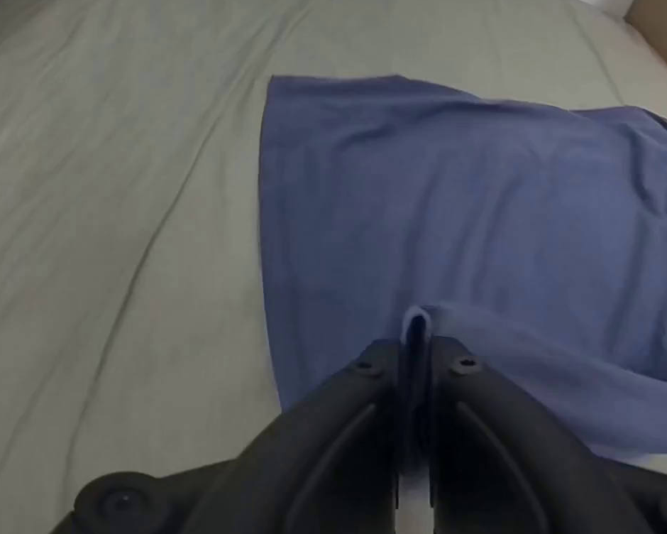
(1) Is the spot at 362,385 nearer to the point the photo was taken from than the spot at 609,338? Answer yes or no.
Solution: Yes.
(2) Depth estimate for the spot at 113,35, please. Report lengths in m.
Solution: 0.390 metres.
(3) Does the spot at 353,348 fall at a range of less than 0.4 metres from the camera? Answer yes or no.
Solution: Yes.
(4) Give an estimate of the distance between the spot at 193,327 and the spot at 609,338. Report lengths in m.
Solution: 0.292 metres.
